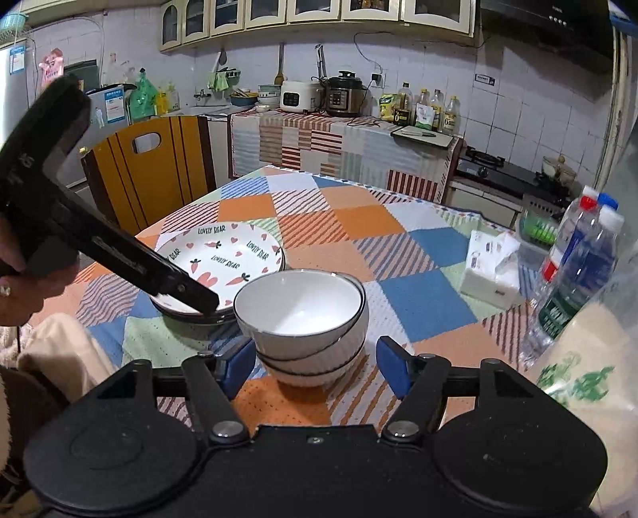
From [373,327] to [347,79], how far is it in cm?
161.4

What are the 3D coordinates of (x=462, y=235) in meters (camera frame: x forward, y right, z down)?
(0.568, 0.312, -0.089)

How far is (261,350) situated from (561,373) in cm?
25.9

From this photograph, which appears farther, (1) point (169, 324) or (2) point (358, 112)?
(2) point (358, 112)

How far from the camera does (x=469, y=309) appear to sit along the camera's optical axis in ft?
1.314

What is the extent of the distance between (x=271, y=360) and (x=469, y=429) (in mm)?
211

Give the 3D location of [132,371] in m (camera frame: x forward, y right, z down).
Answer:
(0.080, -0.058, 0.030)

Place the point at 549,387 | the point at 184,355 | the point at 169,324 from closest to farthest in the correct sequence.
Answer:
the point at 549,387
the point at 184,355
the point at 169,324

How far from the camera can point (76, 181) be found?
104.3 cm

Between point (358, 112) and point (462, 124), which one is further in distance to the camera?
point (358, 112)

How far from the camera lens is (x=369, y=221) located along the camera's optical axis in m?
0.596

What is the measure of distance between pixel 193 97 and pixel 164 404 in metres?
2.803

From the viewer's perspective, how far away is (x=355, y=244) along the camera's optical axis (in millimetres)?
531

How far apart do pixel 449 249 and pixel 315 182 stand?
39.6 centimetres

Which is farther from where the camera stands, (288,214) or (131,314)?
(288,214)

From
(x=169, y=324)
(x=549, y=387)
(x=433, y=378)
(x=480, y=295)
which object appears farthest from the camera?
(x=480, y=295)

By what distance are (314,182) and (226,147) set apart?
1.350m

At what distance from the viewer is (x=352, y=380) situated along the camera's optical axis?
0.315 meters

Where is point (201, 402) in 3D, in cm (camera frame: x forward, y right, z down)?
(6.7, -2.9, 3.2)

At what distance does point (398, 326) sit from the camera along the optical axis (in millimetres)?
379

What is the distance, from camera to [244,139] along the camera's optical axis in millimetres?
1698

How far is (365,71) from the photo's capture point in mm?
1490

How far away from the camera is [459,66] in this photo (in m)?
1.202
